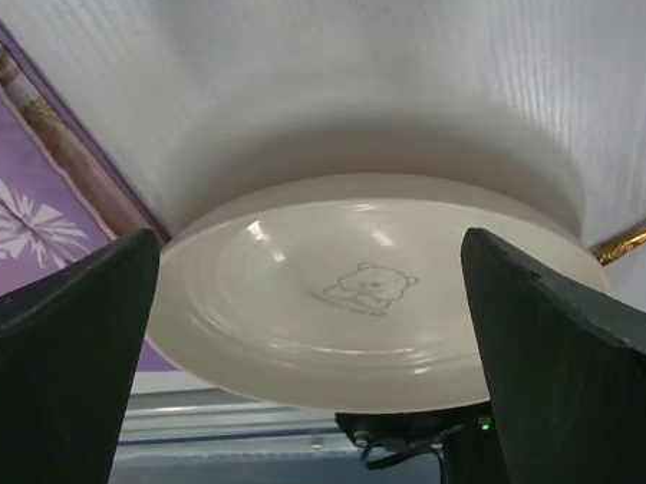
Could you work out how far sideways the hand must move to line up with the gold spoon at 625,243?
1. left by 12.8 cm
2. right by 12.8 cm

2

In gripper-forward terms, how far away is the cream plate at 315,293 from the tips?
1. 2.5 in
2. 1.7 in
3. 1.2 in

2

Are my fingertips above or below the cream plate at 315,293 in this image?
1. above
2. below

1

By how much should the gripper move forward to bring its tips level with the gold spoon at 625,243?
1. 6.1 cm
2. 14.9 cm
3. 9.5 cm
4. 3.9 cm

4

